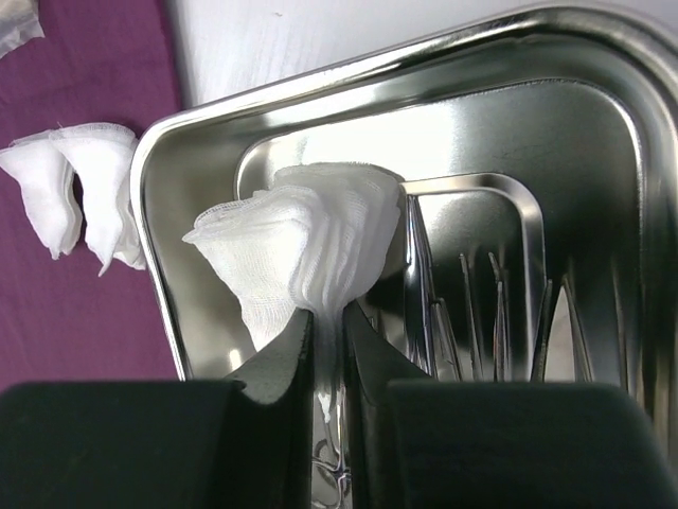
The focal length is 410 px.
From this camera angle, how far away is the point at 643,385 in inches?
4.59

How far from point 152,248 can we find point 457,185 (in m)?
0.110

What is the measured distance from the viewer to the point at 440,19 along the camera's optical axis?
12.0 cm

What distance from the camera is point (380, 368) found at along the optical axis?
0.084m

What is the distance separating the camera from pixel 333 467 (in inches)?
7.39

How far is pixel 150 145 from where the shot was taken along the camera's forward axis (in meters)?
0.136

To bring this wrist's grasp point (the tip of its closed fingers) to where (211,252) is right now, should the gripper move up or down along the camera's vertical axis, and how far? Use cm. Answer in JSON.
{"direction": "up", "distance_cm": 2.0}

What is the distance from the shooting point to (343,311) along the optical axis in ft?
0.434

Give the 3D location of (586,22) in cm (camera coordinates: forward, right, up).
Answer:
(7.3, 4.5, 4.1)

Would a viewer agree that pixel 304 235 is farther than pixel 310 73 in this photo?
Yes

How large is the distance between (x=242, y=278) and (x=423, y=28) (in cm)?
9.8

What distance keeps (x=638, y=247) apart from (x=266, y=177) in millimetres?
127

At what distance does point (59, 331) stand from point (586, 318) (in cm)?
34.5

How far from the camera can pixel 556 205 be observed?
0.117 meters

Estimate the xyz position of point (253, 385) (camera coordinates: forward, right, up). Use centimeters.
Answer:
(7.4, -1.5, -2.4)

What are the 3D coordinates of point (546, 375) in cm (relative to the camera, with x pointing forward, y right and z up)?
(13.0, 6.8, -3.9)

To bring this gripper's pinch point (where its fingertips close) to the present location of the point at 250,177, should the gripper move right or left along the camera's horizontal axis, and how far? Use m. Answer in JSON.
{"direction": "left", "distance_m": 0.034}

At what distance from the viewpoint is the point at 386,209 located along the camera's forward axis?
0.131m

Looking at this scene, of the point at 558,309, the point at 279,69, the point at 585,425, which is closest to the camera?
the point at 585,425

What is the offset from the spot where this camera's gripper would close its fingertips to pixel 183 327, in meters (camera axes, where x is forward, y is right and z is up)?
(0.011, -0.058, -0.009)

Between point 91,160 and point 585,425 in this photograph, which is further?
point 91,160

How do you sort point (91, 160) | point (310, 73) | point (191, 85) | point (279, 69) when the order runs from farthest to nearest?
point (91, 160) → point (191, 85) → point (279, 69) → point (310, 73)

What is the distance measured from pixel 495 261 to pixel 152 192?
0.120m

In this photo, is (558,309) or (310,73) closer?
(310,73)

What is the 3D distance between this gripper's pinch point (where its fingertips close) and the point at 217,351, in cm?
6.1

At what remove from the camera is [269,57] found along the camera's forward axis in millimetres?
153

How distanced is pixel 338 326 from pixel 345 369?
1.4cm
